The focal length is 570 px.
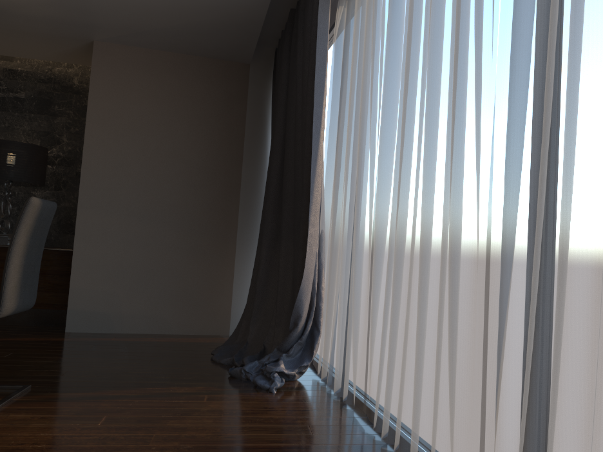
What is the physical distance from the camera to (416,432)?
2.04 m

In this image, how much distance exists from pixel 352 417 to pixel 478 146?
1582 mm

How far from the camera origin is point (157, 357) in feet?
13.3

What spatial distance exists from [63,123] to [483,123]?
520 cm

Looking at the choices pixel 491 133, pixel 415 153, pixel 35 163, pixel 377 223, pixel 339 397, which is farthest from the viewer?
pixel 35 163

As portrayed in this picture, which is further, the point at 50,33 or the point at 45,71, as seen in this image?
the point at 45,71

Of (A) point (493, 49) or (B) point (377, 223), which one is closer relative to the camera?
(A) point (493, 49)

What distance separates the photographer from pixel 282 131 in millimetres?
4379

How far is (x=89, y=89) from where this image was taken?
5058 millimetres

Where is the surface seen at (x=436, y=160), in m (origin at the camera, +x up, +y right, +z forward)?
(0.25, 0.50, 2.07)

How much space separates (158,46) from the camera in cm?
508

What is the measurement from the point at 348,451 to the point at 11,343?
3058 millimetres

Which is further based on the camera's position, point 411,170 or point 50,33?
point 50,33

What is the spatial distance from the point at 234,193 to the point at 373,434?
10.3ft

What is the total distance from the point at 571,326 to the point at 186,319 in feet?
13.9

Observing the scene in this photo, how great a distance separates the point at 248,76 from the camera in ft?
17.4

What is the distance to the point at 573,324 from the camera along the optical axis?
1260 millimetres

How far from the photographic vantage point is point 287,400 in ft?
9.98

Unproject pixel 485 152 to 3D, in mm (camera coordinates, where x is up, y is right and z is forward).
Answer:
(233, 579, 1736)

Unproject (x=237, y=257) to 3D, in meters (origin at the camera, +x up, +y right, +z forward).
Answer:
(-0.28, -0.58, 5.24)

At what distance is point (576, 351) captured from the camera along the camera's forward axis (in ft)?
4.12

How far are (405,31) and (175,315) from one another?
3481 millimetres

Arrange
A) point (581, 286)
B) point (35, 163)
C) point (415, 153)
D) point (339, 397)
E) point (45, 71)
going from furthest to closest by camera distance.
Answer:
point (45, 71) → point (35, 163) → point (339, 397) → point (415, 153) → point (581, 286)
